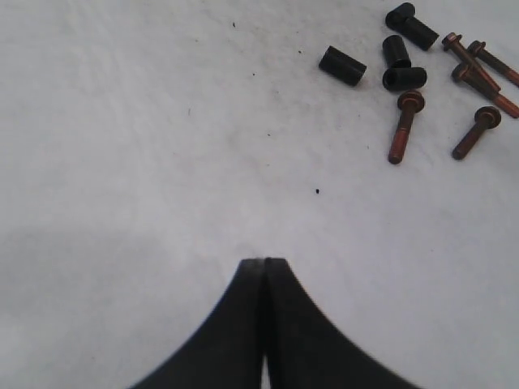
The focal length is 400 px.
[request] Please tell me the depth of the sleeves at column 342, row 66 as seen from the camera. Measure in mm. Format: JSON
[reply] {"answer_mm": 304}
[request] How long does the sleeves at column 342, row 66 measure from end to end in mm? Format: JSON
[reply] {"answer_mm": 33}
